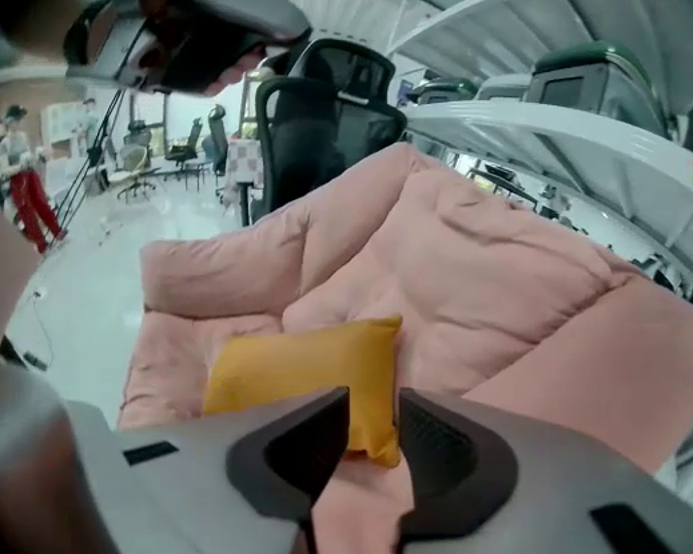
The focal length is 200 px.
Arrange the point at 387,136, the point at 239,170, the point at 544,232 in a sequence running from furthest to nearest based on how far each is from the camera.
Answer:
1. the point at 239,170
2. the point at 387,136
3. the point at 544,232

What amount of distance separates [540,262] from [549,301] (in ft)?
0.151

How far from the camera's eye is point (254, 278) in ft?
1.329

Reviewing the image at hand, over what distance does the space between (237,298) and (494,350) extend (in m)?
0.464

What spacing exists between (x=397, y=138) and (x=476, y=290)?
29.23 inches

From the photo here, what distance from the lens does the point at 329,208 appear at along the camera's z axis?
1.363 feet

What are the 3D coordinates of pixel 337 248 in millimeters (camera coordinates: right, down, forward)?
(-19, -57, 406)

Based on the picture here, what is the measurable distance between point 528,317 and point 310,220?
0.405 m

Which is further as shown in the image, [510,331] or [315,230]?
[315,230]

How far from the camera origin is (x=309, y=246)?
0.418 m

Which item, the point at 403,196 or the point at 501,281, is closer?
the point at 501,281

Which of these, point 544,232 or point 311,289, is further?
point 311,289

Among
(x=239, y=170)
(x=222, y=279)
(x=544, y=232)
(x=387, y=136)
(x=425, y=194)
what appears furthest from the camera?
(x=239, y=170)

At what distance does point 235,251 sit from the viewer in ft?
1.303

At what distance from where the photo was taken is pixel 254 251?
0.401m

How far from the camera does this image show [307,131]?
593mm

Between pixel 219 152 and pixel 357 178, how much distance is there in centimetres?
256.0

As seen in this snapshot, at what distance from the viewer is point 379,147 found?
2.334ft

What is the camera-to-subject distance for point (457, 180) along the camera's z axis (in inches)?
11.95

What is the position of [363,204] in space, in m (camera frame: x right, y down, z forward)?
(0.033, -0.147, 0.398)

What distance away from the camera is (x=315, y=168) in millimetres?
700

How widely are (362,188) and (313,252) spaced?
0.168 metres

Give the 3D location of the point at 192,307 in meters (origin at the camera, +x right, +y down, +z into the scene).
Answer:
(-0.347, 0.063, 0.402)
